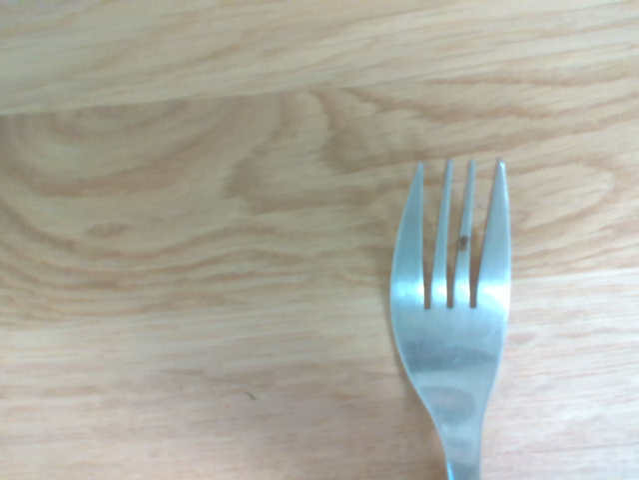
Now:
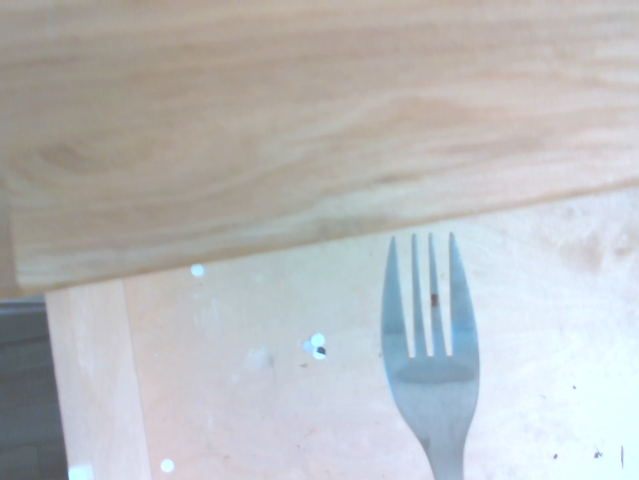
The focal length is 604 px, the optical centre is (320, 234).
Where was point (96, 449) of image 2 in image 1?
out of view
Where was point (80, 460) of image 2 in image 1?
out of view
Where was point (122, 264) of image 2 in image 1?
out of view
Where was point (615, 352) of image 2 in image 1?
out of view
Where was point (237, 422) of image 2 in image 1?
out of view
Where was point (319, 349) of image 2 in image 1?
out of view
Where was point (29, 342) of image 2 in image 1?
out of view
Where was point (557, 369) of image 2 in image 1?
out of view
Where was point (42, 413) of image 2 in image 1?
out of view
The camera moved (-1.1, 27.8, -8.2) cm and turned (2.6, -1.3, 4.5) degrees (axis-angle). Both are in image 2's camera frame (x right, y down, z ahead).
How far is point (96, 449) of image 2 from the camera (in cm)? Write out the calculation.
Match in image 1: out of view, so can't triangulate
Depth by eye: about 31.2 cm
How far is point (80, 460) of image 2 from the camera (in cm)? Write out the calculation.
Match in image 1: out of view, so can't triangulate
Depth by eye: about 30.0 cm
